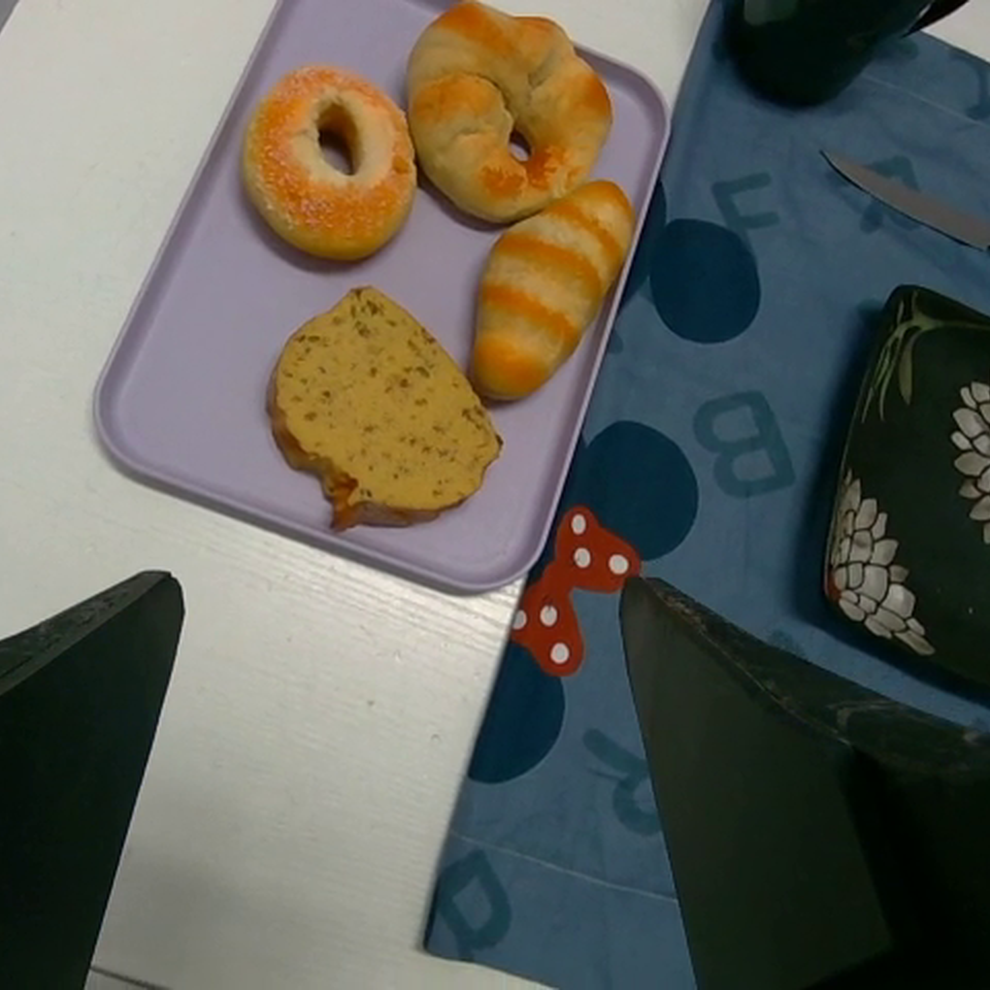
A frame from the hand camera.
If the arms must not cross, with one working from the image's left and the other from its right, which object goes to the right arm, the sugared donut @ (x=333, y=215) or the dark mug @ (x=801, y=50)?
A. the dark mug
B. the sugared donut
A.
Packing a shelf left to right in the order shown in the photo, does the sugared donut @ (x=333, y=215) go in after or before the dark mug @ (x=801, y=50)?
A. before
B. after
A.
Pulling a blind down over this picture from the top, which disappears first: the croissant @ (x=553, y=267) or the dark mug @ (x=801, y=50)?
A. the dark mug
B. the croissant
A.
